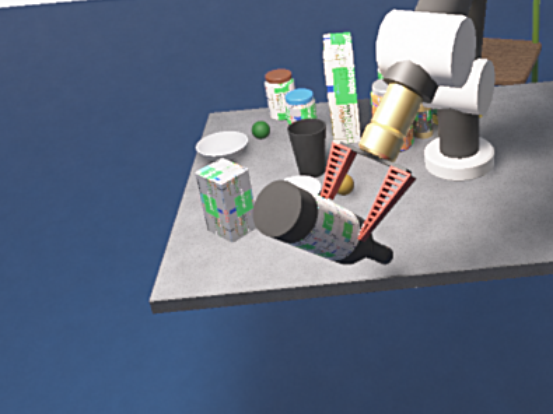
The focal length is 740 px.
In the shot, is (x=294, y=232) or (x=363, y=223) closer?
(x=294, y=232)

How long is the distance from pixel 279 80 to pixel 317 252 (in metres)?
0.77

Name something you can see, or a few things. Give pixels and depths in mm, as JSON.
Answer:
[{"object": "bowl", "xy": [221, 146], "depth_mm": 1682}, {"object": "box", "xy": [342, 88], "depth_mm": 1557}, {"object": "jar", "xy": [277, 91], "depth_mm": 1722}]

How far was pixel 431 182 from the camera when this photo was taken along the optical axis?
4.730 feet

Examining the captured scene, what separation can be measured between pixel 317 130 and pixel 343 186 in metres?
0.16

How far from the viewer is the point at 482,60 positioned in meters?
1.34

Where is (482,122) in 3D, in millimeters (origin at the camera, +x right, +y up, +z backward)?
(461, 188, -1624)

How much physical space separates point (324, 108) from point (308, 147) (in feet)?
1.15

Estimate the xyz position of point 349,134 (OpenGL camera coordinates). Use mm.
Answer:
(158, 157, -1615)

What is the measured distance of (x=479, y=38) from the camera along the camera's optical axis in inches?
52.55

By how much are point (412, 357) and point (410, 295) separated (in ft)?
0.90

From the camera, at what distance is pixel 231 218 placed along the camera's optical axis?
4.414 feet

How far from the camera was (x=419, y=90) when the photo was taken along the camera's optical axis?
1.04 metres

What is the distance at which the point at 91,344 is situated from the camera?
2.48m

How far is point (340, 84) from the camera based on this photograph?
1552mm

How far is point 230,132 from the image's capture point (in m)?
1.68

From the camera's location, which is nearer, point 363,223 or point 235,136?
point 363,223
